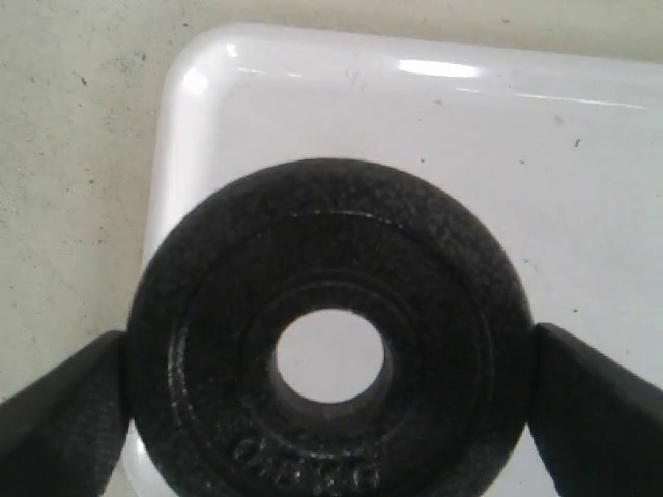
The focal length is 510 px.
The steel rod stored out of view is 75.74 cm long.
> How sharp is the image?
Somewhat soft and grainy
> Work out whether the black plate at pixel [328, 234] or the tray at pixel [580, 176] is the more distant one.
the tray
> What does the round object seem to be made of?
It seems to be made of dark, coated metal, probably cast iron.
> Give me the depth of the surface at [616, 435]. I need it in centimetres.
8.6 cm
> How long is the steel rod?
The steel rod is 75.74 cm long.
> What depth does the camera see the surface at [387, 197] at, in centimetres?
9.7 cm
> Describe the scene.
A black, ring-shaped weight plate with a hole in its center is seen close up between two dark gripper fingers. Behind it is a glossy white tray with rounded corners, resting on a speckled beige surface.
